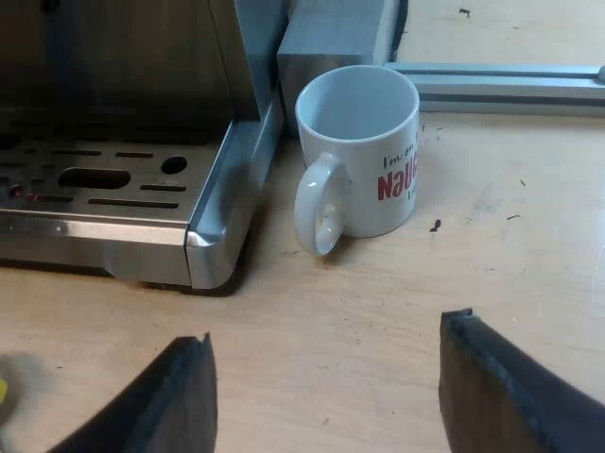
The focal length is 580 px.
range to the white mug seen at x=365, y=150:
36 cm
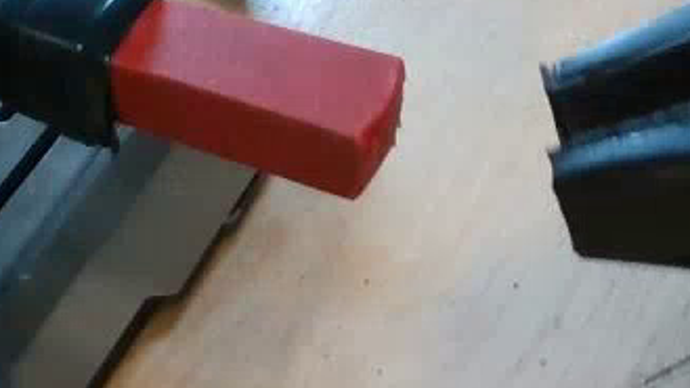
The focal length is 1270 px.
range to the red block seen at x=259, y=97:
20 cm
